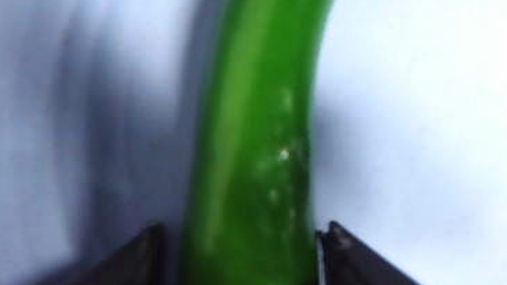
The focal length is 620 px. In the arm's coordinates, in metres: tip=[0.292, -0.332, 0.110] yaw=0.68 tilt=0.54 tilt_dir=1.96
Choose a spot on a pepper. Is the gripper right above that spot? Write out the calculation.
Pepper: at (256, 160)
Spot straight below the gripper: (244, 244)
Offset right in the picture ≈ -0.001 m
Offset up in the picture ≈ 0.015 m
Picture right, in the arm's axes = (cos(yaw), sin(yaw)) = (cos(0.68), sin(0.68)) = (0.778, 0.629)
Picture up, in the arm's axes = (-sin(yaw), cos(yaw)) = (-0.629, 0.778)
Move = offset right · picture right + offset up · picture up = -0.001 · (0.778, 0.629) + 0.015 · (-0.629, 0.778) = (-0.010, 0.011) m
Goal = tip + move = (0.292, -0.332) + (-0.010, 0.011) = (0.282, -0.321) m
Length of the move = √((-0.010)² + 0.011²) = 0.015 m
Lined up (within 0.02 m)? 0.015 < 0.02, so yes
